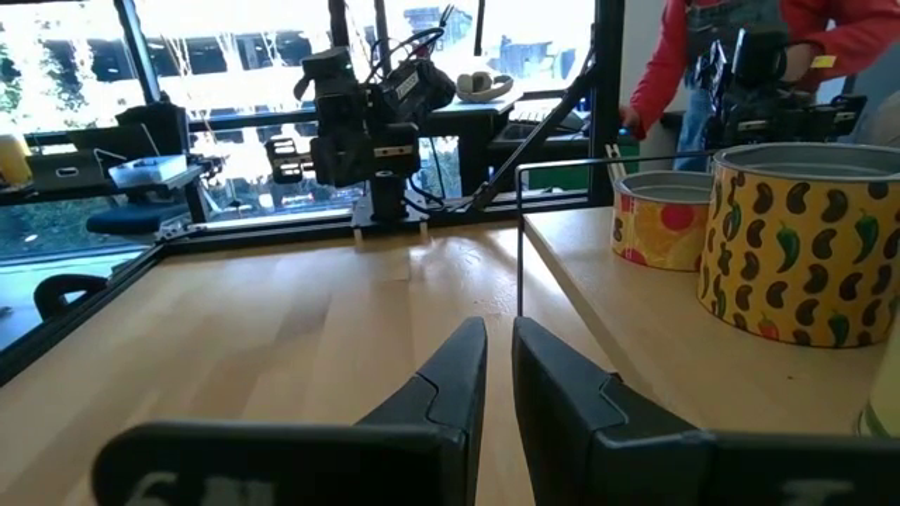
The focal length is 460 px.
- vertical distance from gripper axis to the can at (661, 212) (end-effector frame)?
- Up by 0.1 inches
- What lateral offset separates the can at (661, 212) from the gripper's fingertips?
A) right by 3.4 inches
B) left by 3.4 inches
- A
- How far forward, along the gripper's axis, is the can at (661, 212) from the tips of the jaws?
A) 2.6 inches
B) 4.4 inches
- B
